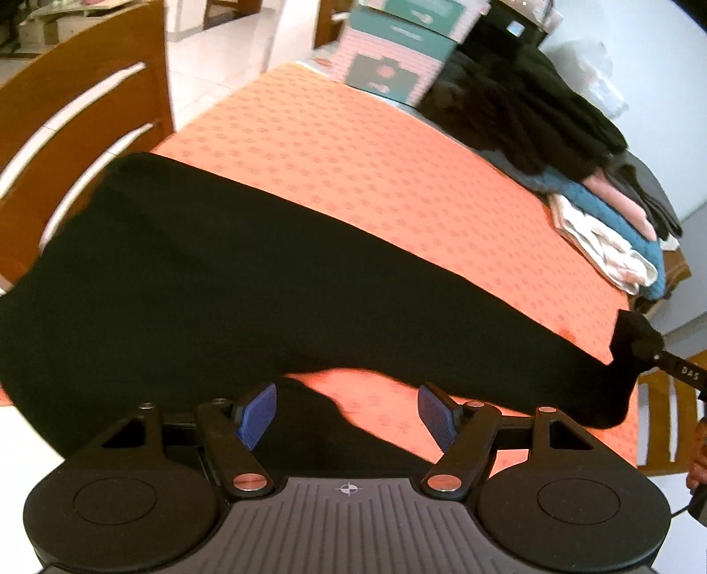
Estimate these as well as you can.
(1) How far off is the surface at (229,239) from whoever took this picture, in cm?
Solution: 25.0cm
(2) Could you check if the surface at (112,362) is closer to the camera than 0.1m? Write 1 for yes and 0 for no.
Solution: 0
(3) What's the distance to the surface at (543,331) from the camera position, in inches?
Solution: 13.6in
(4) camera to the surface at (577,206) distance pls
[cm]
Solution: 47.3cm
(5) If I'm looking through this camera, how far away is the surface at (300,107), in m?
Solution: 0.385m
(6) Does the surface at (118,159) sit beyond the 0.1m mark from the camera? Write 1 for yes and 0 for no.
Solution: 1
